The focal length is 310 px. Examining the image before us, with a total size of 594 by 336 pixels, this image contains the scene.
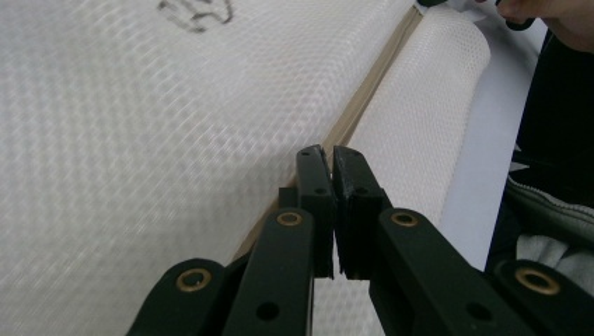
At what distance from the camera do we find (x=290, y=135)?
13.4cm

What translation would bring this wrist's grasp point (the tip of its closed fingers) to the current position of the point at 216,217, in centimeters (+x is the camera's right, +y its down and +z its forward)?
(-4.0, 1.6, 0.0)

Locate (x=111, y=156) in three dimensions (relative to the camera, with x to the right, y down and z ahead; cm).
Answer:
(-6.1, -0.4, 9.9)

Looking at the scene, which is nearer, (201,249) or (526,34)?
(201,249)

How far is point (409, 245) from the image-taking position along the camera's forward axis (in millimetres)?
63

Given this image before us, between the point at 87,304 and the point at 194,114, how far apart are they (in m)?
0.070

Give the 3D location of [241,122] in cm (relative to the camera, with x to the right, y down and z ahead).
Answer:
(-2.3, -1.9, 12.7)

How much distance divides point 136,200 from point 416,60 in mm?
190

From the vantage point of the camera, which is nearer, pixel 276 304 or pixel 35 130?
pixel 276 304

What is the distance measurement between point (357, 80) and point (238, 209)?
0.341ft

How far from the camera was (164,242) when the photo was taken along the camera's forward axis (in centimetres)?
10.1

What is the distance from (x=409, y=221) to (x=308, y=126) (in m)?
0.077

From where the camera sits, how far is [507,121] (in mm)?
267

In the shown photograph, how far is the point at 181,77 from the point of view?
0.391ft

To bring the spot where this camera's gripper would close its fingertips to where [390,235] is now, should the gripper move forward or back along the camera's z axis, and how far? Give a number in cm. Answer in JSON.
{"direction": "back", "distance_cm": 4.5}

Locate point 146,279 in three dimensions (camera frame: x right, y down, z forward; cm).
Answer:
(-4.8, 3.5, 9.6)

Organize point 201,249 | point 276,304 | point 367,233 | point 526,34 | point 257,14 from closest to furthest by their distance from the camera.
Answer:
point 276,304, point 367,233, point 201,249, point 257,14, point 526,34

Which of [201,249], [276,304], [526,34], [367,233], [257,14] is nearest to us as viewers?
[276,304]

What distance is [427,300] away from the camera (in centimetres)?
5.1

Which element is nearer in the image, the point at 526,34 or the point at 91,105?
the point at 91,105

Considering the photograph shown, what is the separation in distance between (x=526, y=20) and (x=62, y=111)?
339mm

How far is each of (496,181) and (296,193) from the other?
0.688 ft

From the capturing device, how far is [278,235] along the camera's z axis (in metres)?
0.067

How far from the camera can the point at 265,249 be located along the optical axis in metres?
0.063

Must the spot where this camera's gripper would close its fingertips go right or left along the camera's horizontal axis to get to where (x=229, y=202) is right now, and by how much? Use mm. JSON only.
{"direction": "left", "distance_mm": 36}

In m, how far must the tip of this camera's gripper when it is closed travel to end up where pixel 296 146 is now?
0.028

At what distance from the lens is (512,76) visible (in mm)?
292
